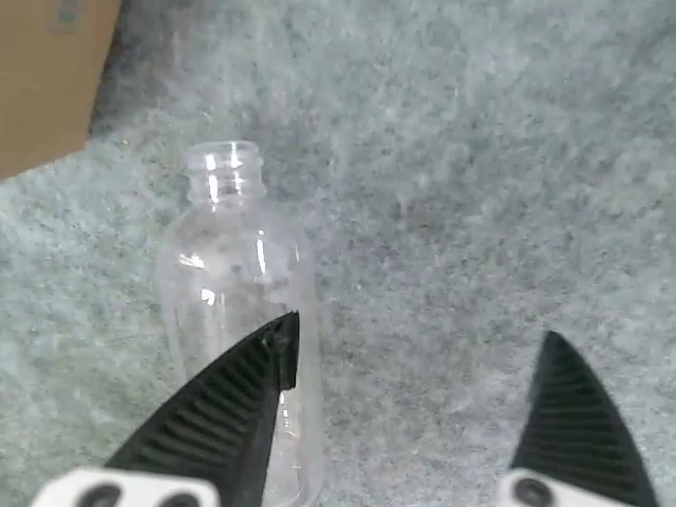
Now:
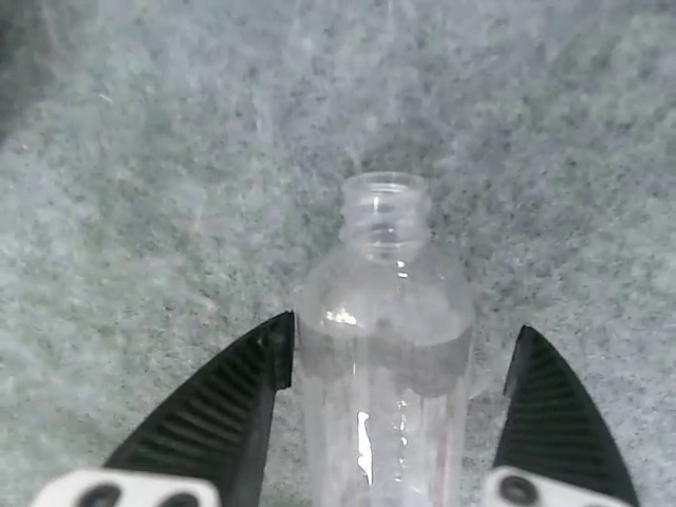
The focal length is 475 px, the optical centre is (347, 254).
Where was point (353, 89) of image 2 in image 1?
[411, 147]
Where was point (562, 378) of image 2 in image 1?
on the gripper
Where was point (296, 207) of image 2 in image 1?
[343, 231]
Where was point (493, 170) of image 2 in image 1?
[508, 230]
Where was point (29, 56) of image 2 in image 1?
[148, 69]
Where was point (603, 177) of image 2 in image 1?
[590, 250]
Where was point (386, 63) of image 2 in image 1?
[441, 133]
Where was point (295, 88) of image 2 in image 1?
[365, 138]
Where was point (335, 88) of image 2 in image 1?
[397, 144]
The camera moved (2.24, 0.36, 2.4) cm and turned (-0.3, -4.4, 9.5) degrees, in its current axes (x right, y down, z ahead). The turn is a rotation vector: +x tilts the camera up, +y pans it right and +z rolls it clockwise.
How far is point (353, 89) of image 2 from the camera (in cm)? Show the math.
In image 1: (411, 147)
Lens distortion: small
Without the rotation = (411, 147) rotated by (0.3, 4.4, -9.5) degrees = (429, 131)
Parallax in x = 429 - 353 = 76 px
Pixels from centre = 429 - 347 = 82 px
Depth = (focal length * move right - pixels from centre * move ahead) / parallax = (475 * 2.24 - 82 * 2.4) / 76 = (1064 - 196.8) / 76 = 867.2 / 76 = 11.4 cm
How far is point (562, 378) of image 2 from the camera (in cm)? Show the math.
In image 1: it moves with the camera, so can't triangulate
Depth by eye: about 10.4 cm
